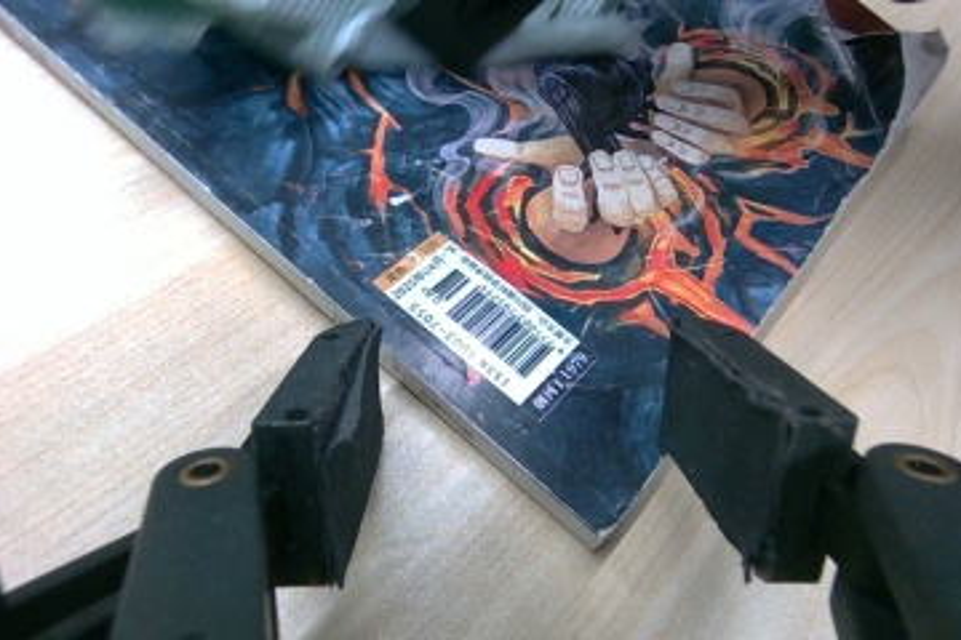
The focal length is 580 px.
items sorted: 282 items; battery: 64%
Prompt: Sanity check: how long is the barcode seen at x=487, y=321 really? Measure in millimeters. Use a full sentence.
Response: Based on the photo, the length of the barcode seen at x=487, y=321 is estimated at 39 mm.

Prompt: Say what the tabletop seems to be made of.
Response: It seems to be made of light-coloured wood or a wood-look laminate.

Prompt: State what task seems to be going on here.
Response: The gripper seems to be reaching toward the things on the table, perhaps to pick one up, though the exact task isn't clear.

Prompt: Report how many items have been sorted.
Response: 282 items

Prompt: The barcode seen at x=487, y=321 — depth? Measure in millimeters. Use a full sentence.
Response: The barcode seen at x=487, y=321 is at a depth of 116 mm.

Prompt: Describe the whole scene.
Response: A worn, illustrated magazine or book lies on a pale wood-grain table, its dark blue cover showing hands among fiery orange swirls and a white barcode label. Two black gripper jaws reach in from the bottom of the view. A blurry, pale green and black object sits at the top edge.

